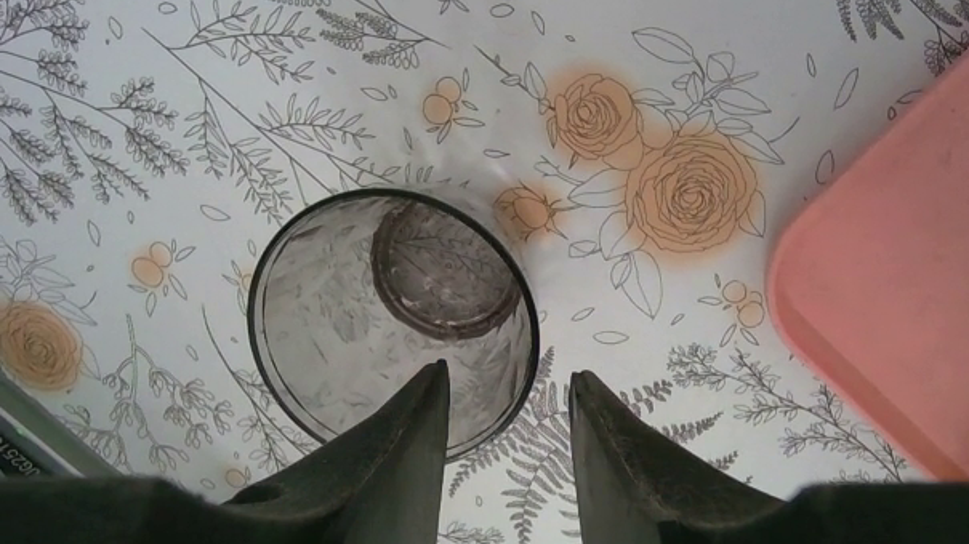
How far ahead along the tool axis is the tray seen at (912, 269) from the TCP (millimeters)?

62 mm

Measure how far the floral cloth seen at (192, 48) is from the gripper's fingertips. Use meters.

0.165 m

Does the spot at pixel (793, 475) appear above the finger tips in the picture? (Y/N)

N

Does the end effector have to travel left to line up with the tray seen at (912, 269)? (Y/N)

N

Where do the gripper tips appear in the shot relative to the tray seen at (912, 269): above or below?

below

